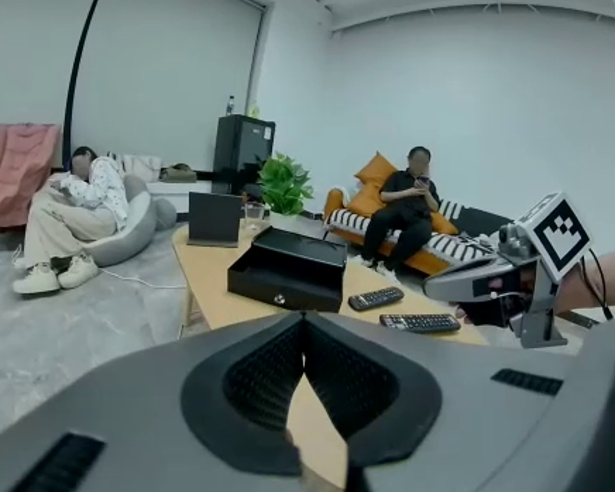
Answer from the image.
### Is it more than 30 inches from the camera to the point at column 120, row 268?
yes

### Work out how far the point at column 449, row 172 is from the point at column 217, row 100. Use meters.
~2.440 meters

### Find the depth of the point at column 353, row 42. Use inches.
~78.7 inches

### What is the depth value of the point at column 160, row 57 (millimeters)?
~1223 millimeters

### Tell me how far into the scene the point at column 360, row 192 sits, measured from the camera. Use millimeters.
~1895 millimeters

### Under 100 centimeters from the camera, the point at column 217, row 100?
no

